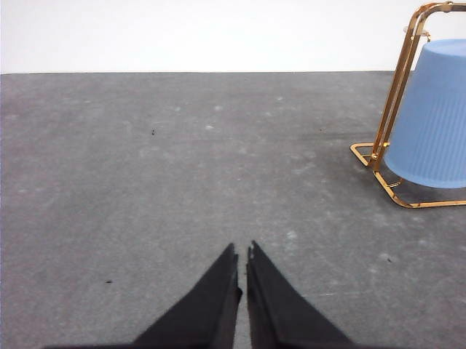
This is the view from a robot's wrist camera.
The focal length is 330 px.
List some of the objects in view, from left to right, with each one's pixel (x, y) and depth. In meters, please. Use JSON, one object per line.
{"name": "gold metal frame", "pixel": [415, 30], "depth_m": 0.305}
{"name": "blue lampshade", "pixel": [427, 147], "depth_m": 0.284}

